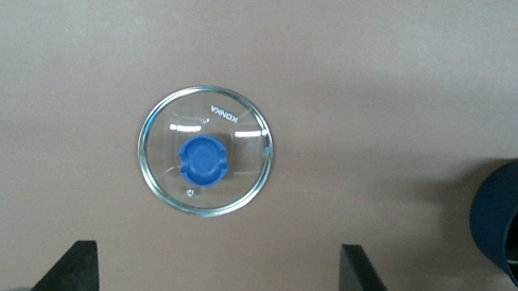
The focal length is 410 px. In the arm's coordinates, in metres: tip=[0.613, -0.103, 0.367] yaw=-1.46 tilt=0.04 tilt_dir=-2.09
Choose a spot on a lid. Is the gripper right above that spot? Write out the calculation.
Lid: pixel (205, 142)
Going straight down, the gripper lands at: (229, 129)
Gap right in the image ≈ -0.028 m
Gap up in the image ≈ -0.007 m
Image right, in the arm's axes = (cos(yaw), sin(yaw)) = (cos(-1.46), sin(-1.46)) = (0.111, -0.994)
Image up, in the arm's axes = (-sin(yaw), cos(yaw)) = (0.994, 0.111)
Move = gap right * image right + gap up * image up = -0.028 * (0.111, -0.994) + (-0.007) * (0.994, 0.111) = (-0.010, 0.027) m
Target = tip + move = (0.613, -0.103) + (-0.010, 0.027) = (0.603, -0.076) m
Length of the move = sqrt((-0.010)^2 + 0.027^2) = 0.029 m
Lined up (within 0.02 m)? 0.029 >= 0.02, so no
